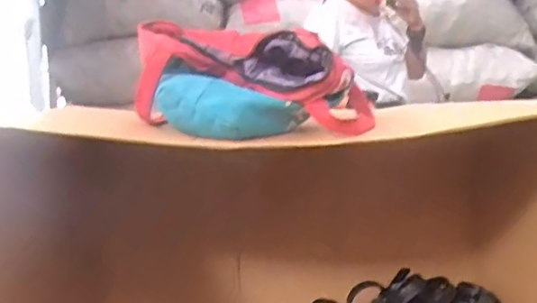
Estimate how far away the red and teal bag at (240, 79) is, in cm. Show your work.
Endpoints: (135, 95), (372, 109)
True span ≈ 27.3 cm
Span in the image = √((372 - 135)² + (109 - 95)²) = 237 px
Focal length ≈ 550 px
Distance = focal length × true span / span in the image = 550 × 27.3 / 237 = 63.4 cm
